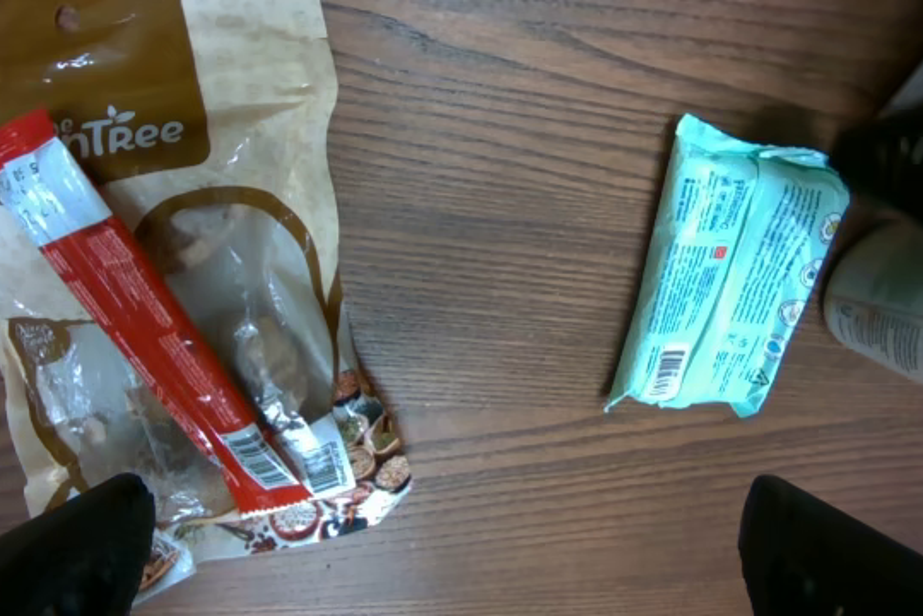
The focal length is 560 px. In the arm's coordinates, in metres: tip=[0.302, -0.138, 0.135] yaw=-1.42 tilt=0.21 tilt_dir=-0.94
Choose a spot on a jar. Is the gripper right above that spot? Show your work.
Jar: pixel (905, 288)
Going straight down, the gripper lands at: (369, 269)
Gap right in the picture ≈ 0.218 m
Gap up in the picture ≈ -0.005 m
Picture right, in the arm's axes = (cos(yaw), sin(yaw)) = (cos(-1.42), sin(-1.42)) = (0.150, -0.989)
Picture up, in the arm's axes = (-sin(yaw), cos(yaw)) = (0.989, 0.150)
Move = gap right × picture right + gap up × picture up = 0.218 × (0.150, -0.989) + (-0.005) × (0.989, 0.150) = (0.028, -0.216) m
New position = tip + move = (0.302, -0.138) + (0.028, -0.216) = (0.330, -0.354) m
Distance to move = √(0.028² + (-0.216)²) = 0.218 m
Lined up (within 0.02 m)? 0.218 ≥ 0.02, so no
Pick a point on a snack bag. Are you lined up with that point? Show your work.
Snack bag: pixel (183, 86)
Going straight down, the gripper lands at: (369, 269)
Gap right in the picture ≈ -0.058 m
Gap up in the picture ≈ 0.070 m
Picture right, in the arm's axes = (cos(yaw), sin(yaw)) = (cos(-1.42), sin(-1.42)) = (0.150, -0.989)
Picture up, in the arm's axes = (-sin(yaw), cos(yaw)) = (0.989, 0.150)
Move = gap right × picture right + gap up × picture up = -0.058 × (0.150, -0.989) + 0.070 × (0.989, 0.150) = (0.061, 0.068) m
New position = tip + move = (0.302, -0.138) + (0.061, 0.068) = (0.363, -0.070) m
Distance to move = √(0.061² + 0.068²) = 0.091 m
Lined up (within 0.02 m)? 0.091 ≥ 0.02, so no
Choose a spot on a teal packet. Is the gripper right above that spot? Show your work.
Teal packet: pixel (756, 197)
Going straight down, the gripper lands at: (369, 269)
Gap right in the picture ≈ 0.151 m
Gap up in the picture ≈ 0.032 m
Picture right, in the arm's axes = (cos(yaw), sin(yaw)) = (cos(-1.42), sin(-1.42)) = (0.150, -0.989)
Picture up, in the arm's axes = (-sin(yaw), cos(yaw)) = (0.989, 0.150)
Move = gap right × picture right + gap up × picture up = 0.151 × (0.150, -0.989) + 0.032 × (0.989, 0.150) = (0.054, -0.145) m
New position = tip + move = (0.302, -0.138) + (0.054, -0.145) = (0.356, -0.283) m
Distance to move = √(0.054² + (-0.145)²) = 0.155 m
Lined up (within 0.02 m)? 0.155 ≥ 0.02, so no
